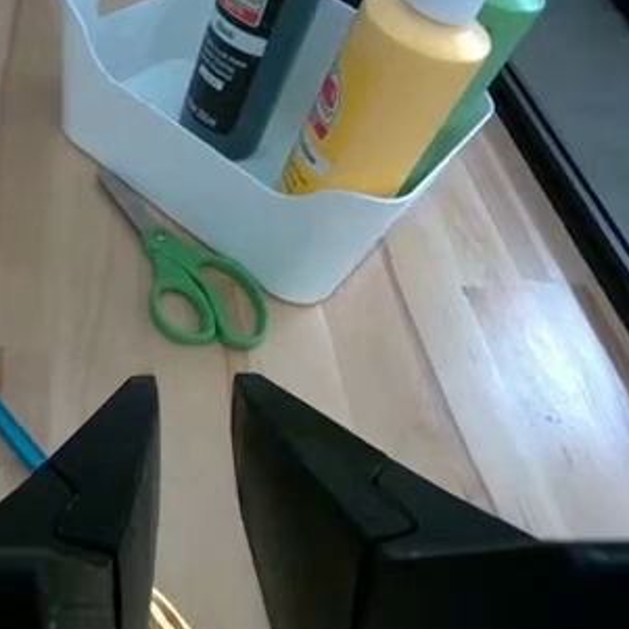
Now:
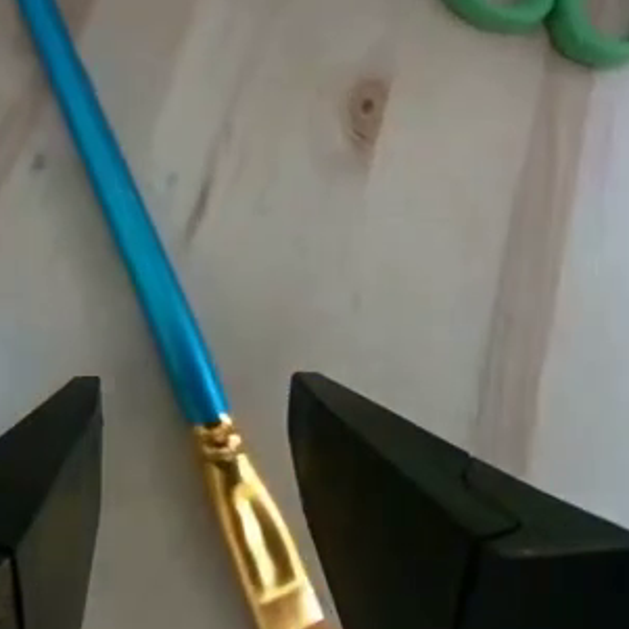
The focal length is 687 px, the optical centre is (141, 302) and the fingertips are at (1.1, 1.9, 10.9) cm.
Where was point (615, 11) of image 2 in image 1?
[245, 322]
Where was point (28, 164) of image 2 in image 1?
out of view
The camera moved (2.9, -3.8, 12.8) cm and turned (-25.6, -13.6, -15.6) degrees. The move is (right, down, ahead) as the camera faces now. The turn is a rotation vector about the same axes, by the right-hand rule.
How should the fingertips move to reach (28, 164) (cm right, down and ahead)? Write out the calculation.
Match in image 1: out of view, so can't triangulate
Estimated depth ≈ 13.3 cm
Right of the camera = (x - centre x) * depth / focal length = (28 - 141) * 13.3 / 687 = -2.2 cm
Down from the camera = (y - centre y) * depth / focal length = (164 - 302) * 13.3 / 687 = -2.7 cm
From the fingertips = (right, down, depth) - fingertips = (-2.2, -2.7, 13.3) - (1.1, 1.9, 10.9) = (-3.3, -4.6, 2.4) cm
Would closing now pinch that exact spot? no
